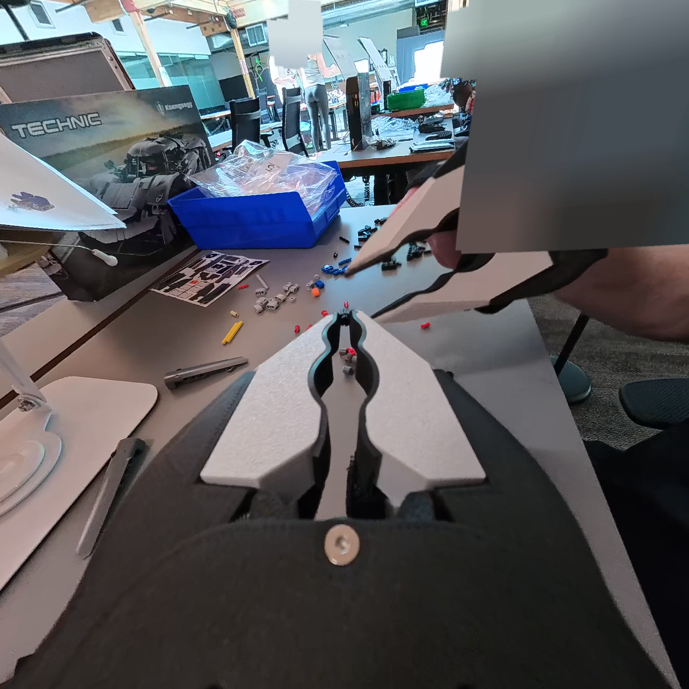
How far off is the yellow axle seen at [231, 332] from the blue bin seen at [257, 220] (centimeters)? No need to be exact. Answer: 26 centimeters
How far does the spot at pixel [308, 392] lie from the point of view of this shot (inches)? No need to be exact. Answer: 3 inches
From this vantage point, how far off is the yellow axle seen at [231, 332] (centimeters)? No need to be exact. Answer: 37 centimeters
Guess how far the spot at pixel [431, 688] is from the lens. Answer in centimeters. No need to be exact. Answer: 4 centimeters
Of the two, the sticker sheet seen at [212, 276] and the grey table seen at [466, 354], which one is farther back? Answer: the sticker sheet
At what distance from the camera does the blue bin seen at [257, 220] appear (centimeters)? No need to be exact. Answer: 53 centimeters
